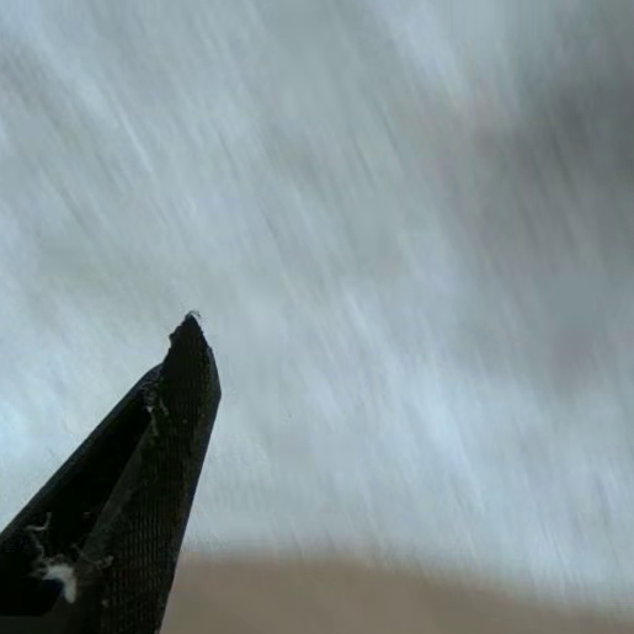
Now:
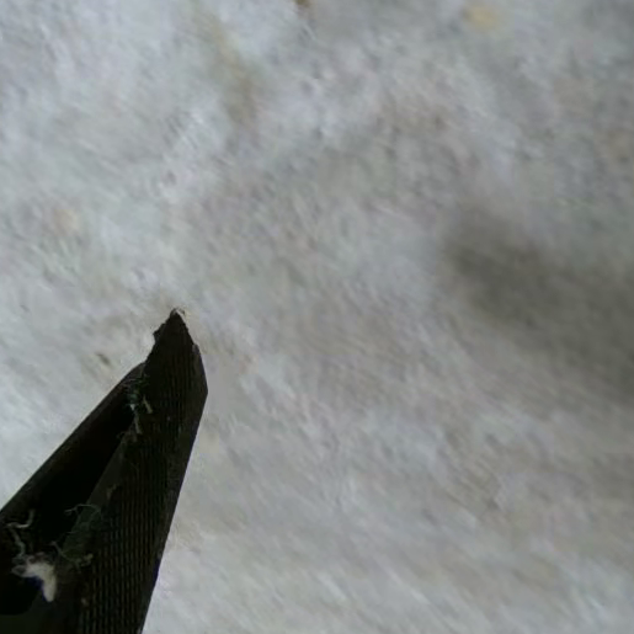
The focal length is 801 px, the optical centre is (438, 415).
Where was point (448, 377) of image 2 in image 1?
[247, 31]
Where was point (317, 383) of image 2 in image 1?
[129, 77]
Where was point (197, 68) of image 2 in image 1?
out of view
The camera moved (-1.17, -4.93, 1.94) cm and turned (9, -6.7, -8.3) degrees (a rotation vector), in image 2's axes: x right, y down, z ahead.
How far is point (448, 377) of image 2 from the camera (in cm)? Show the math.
Same point in image 1: (247, 31)
Lens distortion: small
Corrected for the turn = (247, 31) rotated by (-9, 6.7, 8.3) degrees = (396, 166)
Shift in y = 166 - 377 = -211 px
Pixels from centre = 166 - 415 = -249 px
Depth = (focal length · move down - pixels from centre · move ahead) / shift = (801 · (-4.93) - (-249) · 1.94) / (-211) = (-3948.93 - (-483.06)) / (-211) = -3465.87 / (-211) = 16.4 cm
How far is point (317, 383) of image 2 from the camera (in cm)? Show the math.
Same point in image 1: (129, 77)
Lens distortion: small
Corrected for the turn = (129, 77) rotated by (-9, 6.7, 8.3) degrees = (284, 195)
Shift in y = 195 - 383 = -188 px
Pixels from centre = 195 - 415 = -220 px
Depth = (focal length · move down - pixels from centre · move ahead) / shift = (801 · (-4.93) - (-220) · 1.94) / (-188) = (-3948.93 - (-426.8)) / (-188) = -3522.13 / (-188) = 18.7 cm
